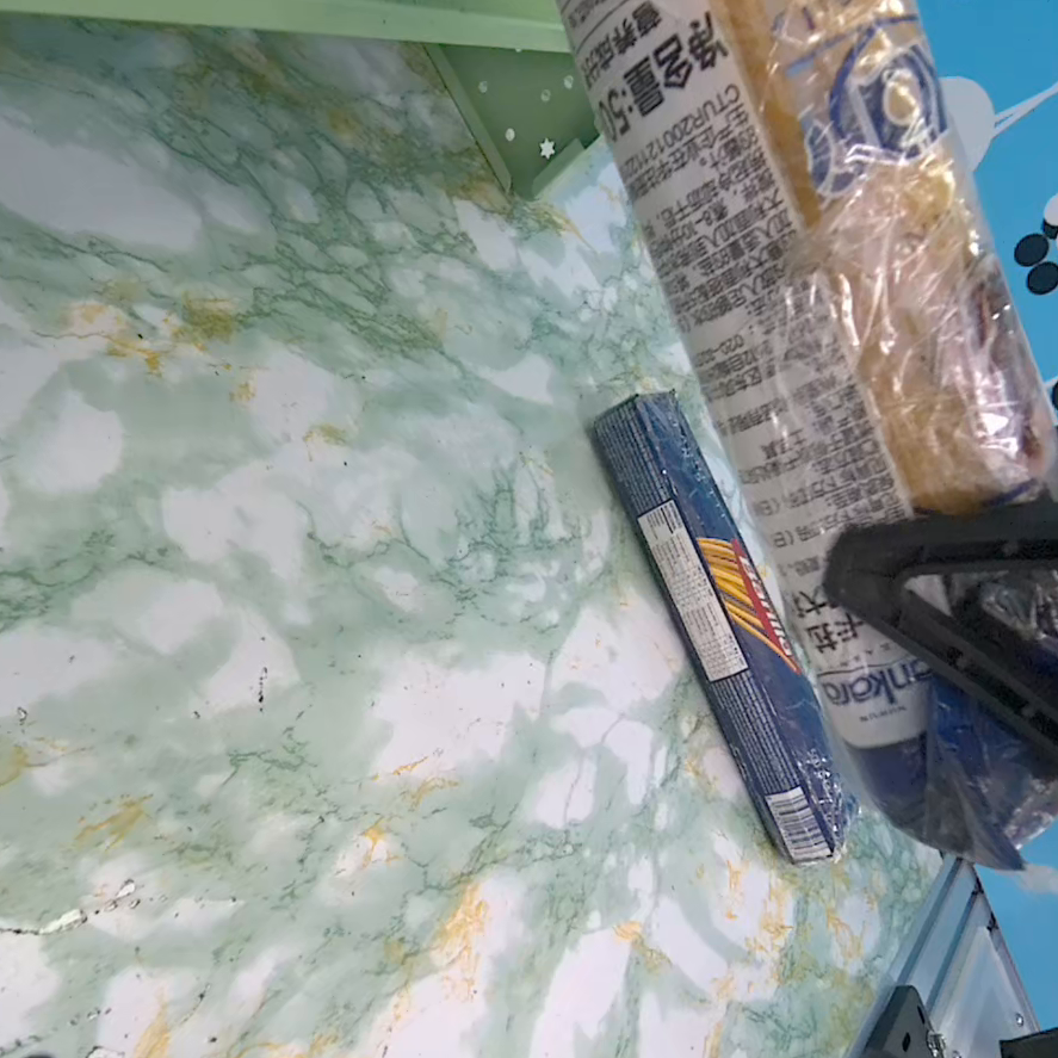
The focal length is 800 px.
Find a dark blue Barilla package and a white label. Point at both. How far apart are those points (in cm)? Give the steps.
Dark blue Barilla package: at (756, 684), depth ≈ 44.5 cm
White label: at (678, 560), depth ≈ 45.7 cm
Difference in the image plane ≈ 7.7 cm
Depth difference = 45.7 - 44.5 = 1.2 cm
Total distance = √(difference in the image plane² + depth difference²) = √(7.7² + 1.2²) = 7.8 cm
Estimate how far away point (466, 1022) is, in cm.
28.8
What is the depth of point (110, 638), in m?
0.241
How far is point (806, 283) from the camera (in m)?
0.158
